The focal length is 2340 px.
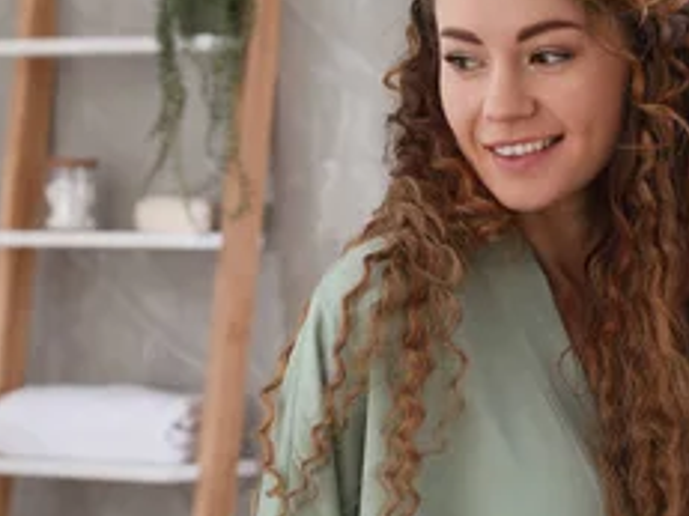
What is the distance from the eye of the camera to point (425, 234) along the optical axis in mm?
1466

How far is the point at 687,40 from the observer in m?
1.47

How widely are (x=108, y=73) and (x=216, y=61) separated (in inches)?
13.6

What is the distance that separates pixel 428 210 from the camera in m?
1.48

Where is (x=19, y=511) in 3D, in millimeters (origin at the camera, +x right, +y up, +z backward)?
(-590, -462, -4316)

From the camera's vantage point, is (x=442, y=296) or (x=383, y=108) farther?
(x=383, y=108)

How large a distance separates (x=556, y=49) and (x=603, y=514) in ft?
0.95

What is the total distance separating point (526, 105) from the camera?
1.43 metres

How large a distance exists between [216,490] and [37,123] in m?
0.78

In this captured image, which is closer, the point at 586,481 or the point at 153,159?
the point at 586,481

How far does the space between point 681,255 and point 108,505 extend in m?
2.84

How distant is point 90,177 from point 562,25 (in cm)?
274

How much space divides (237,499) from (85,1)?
37.5 inches

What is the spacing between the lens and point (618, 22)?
143 cm

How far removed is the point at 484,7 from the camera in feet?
4.69

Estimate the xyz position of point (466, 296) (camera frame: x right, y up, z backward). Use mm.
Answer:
(78, -25, -1500)

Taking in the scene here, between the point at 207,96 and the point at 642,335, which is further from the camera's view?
the point at 207,96

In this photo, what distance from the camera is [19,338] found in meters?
4.20

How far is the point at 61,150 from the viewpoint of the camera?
428 centimetres

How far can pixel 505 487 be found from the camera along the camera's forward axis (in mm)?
1442

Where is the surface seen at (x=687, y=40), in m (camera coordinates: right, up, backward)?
(0.22, 0.14, -1.47)
